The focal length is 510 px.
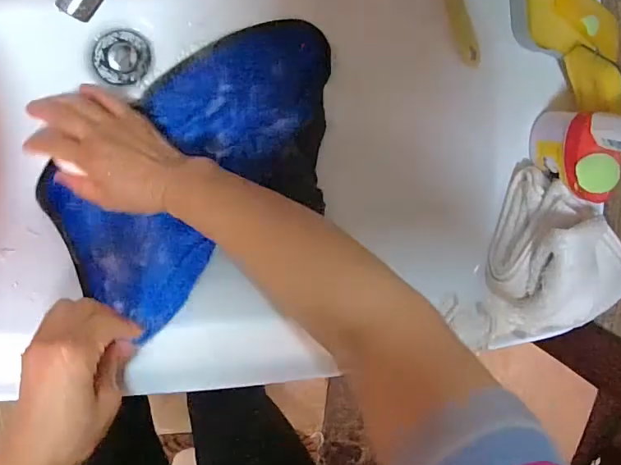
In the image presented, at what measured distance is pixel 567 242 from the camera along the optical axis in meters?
0.390

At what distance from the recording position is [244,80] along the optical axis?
1.620 ft

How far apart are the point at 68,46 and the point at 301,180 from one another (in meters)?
0.265

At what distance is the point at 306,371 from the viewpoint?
0.406 m

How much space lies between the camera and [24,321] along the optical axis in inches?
13.97

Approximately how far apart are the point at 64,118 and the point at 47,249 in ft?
0.404

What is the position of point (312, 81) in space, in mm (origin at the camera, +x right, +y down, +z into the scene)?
(9, -153, 506)

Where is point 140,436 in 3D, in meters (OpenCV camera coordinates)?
(-0.267, 0.342, 0.760)

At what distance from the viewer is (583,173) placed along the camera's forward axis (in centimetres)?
40.5

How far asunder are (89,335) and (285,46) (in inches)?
13.77

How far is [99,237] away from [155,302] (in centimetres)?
9.1

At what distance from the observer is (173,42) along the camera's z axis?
1.559ft

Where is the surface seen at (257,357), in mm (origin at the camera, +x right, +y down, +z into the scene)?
(-40, 98, 393)

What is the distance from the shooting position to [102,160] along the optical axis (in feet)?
1.323

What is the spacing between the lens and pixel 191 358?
37.7cm

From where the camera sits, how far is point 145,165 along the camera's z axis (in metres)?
0.409
